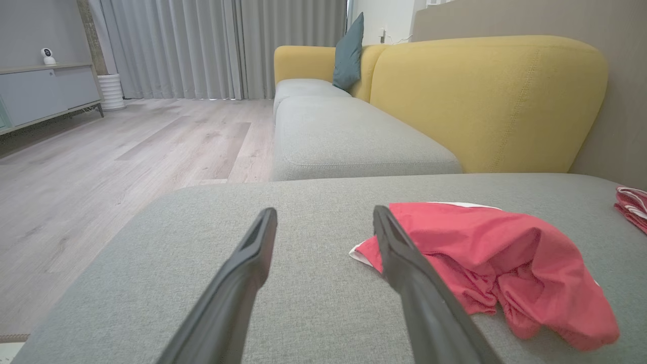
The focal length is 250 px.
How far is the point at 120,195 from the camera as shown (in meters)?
1.12

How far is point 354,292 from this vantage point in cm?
25.5

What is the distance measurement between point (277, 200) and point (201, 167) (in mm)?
1192

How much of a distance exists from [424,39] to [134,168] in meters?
1.91

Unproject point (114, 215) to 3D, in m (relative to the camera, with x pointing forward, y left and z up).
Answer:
(0.981, 0.856, -0.092)

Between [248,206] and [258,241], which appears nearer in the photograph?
[258,241]

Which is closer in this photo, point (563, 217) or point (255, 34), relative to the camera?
point (563, 217)

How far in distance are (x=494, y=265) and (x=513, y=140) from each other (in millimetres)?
594

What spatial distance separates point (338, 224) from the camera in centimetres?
34.9

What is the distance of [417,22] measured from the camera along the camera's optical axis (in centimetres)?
159.4

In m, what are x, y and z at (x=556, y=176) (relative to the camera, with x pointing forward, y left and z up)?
(0.563, -0.549, 0.040)

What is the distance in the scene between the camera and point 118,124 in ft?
7.13

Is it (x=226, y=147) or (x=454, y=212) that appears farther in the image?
(x=226, y=147)

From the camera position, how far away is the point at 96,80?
230.0 cm

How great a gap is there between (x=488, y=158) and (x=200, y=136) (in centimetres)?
192.3

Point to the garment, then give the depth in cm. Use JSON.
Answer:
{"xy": [495, 257], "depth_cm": 23.3}

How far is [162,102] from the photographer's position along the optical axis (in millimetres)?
3087

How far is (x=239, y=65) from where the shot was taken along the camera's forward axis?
3.32 meters
